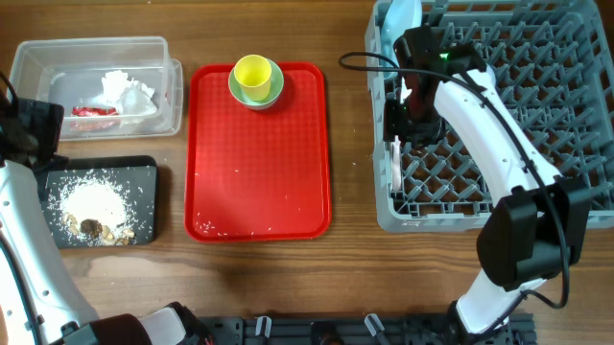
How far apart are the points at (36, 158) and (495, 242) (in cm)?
55.4
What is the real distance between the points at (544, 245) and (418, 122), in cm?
28.0
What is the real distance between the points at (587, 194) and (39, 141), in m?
0.63
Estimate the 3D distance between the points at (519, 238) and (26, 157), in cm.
52.0
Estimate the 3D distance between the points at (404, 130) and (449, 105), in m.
0.18
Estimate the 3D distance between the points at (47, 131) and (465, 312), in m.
0.66
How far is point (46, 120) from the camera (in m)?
0.59
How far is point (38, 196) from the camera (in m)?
0.62
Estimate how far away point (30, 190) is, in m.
0.44
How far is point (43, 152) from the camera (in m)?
0.57
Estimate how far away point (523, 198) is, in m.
0.44
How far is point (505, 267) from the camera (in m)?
0.47
